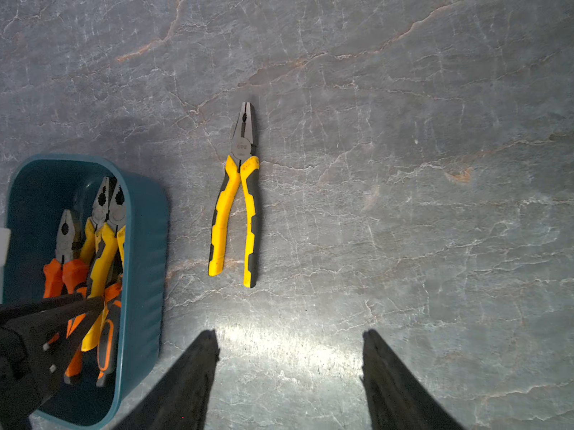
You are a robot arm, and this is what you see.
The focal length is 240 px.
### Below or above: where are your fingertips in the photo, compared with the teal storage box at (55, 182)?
below

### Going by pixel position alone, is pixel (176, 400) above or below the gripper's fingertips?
below

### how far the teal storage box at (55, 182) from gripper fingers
0.340 metres

